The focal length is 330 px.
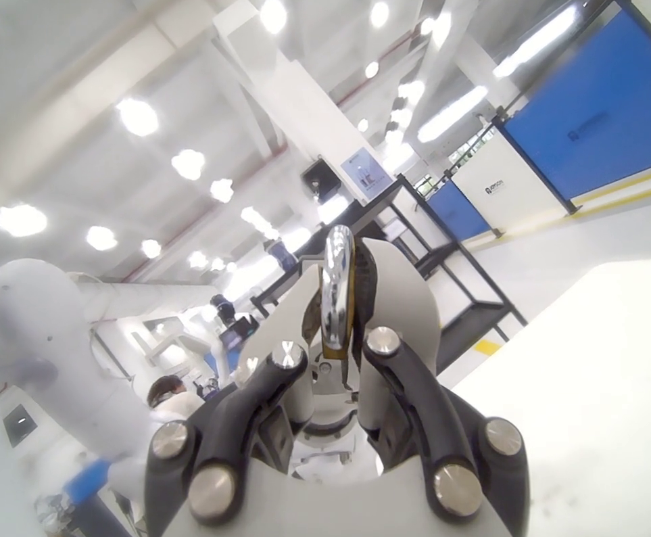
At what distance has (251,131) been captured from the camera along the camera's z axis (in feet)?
14.992

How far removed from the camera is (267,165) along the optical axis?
5.598 m

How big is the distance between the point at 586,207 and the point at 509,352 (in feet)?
9.357

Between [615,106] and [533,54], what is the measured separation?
3.771 metres

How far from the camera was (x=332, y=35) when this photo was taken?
387.9 cm

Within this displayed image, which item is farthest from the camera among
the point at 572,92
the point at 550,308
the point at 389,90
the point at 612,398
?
the point at 389,90

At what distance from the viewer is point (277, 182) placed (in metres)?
5.756

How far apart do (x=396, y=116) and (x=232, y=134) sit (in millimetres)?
3176

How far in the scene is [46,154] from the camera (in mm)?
2760

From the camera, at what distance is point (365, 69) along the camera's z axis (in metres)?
4.818

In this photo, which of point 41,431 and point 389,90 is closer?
point 41,431

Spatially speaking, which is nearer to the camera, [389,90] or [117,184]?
[117,184]

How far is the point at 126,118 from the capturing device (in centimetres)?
325.9

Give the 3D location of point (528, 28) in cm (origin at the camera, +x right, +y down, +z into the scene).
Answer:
(344.9, -411.8, 512.5)

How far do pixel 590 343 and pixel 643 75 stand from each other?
7.529ft

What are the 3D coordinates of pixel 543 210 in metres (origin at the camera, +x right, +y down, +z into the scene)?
(2.220, -0.594, 3.143)

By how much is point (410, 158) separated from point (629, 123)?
4.264 m

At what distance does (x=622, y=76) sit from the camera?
1770mm

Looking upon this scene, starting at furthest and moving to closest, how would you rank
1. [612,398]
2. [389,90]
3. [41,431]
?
[389,90] > [41,431] > [612,398]

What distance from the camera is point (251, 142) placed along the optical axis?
4.847 m

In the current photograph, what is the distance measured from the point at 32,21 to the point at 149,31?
801 mm

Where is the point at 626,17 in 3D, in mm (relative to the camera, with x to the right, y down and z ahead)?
(1646, -1387, 1540)

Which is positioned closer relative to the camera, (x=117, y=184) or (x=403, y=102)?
(x=117, y=184)
